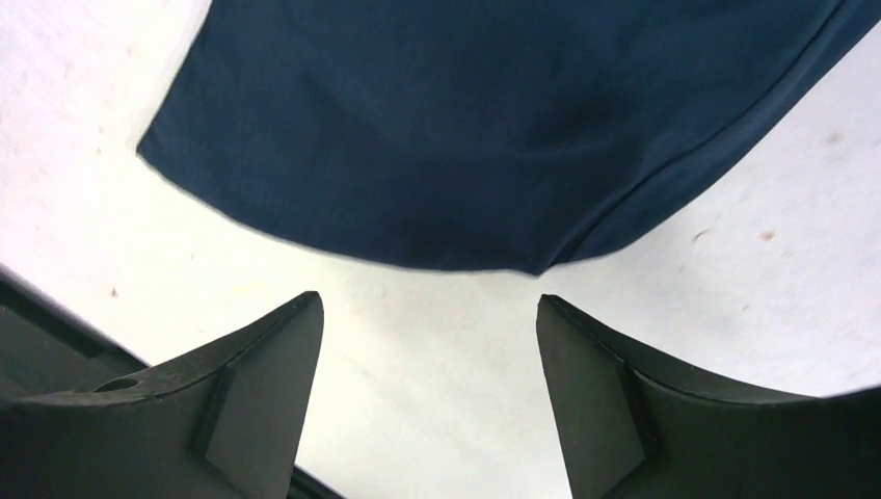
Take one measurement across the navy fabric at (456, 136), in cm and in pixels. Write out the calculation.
True size ~ 25.5 cm
Edge pixels: (144, 136), (762, 136)
Size in the image = 762 - 144 = 618 px
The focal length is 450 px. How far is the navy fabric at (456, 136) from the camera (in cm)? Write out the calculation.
Distance = focal length * true size / size in the image = 450 * 25.5 / 618 = 18.6 cm
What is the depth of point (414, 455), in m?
0.322
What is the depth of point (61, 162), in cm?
20.6
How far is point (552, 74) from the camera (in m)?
0.166
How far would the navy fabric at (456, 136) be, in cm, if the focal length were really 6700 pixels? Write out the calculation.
Distance = focal length * true size / size in the image = 6700 * 25.5 / 618 = 276.5 cm
